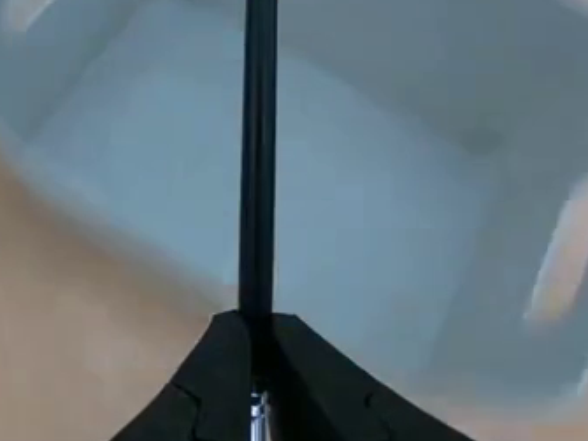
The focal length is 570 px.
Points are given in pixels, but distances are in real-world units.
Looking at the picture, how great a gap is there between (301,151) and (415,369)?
0.329 ft

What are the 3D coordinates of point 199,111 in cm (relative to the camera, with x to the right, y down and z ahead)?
(-4.2, -4.7, 24.5)

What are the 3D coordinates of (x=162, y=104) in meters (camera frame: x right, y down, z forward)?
(-0.058, -0.050, 0.242)

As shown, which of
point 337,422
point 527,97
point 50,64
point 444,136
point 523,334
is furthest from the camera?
point 444,136

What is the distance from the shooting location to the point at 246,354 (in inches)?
3.33

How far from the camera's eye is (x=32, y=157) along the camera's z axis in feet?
0.702

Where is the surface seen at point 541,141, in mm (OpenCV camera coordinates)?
(93, -30, 236)

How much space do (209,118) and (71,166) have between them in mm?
63

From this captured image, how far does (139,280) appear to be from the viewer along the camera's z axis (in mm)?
211

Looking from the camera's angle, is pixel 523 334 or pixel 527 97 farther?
pixel 527 97

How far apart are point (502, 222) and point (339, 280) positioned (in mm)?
68

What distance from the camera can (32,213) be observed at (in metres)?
0.210

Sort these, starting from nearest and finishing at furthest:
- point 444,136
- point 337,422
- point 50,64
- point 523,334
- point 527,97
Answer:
point 337,422, point 523,334, point 50,64, point 527,97, point 444,136

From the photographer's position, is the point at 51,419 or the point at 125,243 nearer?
the point at 51,419

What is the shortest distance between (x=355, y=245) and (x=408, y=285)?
0.026 metres

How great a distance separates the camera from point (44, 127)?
221 mm

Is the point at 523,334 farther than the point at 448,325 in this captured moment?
No

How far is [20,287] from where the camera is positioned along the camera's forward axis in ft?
0.648

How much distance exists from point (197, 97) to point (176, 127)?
0.060ft

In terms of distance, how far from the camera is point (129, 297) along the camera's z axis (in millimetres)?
208

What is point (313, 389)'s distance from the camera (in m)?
0.074

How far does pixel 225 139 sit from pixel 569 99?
12.8 cm

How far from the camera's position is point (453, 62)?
0.763 ft
